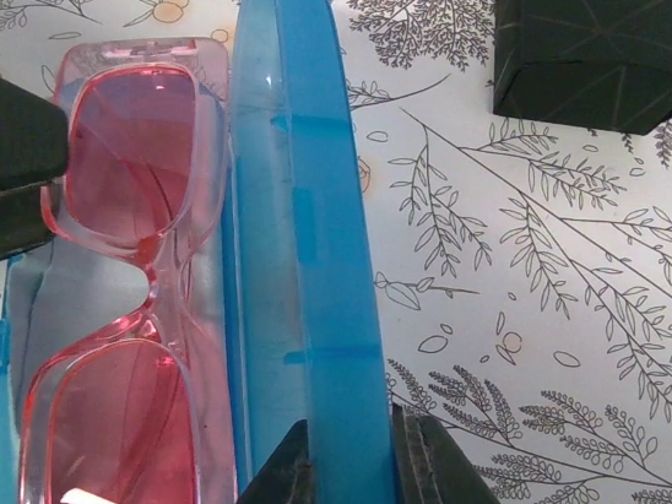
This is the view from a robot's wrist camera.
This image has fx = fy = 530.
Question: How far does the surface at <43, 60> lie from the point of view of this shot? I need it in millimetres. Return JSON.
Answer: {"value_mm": 189}

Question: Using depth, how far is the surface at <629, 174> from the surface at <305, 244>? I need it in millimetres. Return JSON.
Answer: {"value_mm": 135}

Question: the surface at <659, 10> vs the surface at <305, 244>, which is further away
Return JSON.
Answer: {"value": "surface at <659, 10>"}

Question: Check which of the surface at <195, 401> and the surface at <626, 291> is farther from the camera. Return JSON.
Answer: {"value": "surface at <626, 291>"}

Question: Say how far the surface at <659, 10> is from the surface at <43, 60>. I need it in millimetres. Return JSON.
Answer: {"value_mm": 200}

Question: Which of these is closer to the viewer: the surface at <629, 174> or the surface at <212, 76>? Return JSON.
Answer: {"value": "surface at <212, 76>"}

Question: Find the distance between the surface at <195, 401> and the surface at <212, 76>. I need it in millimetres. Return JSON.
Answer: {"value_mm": 82}

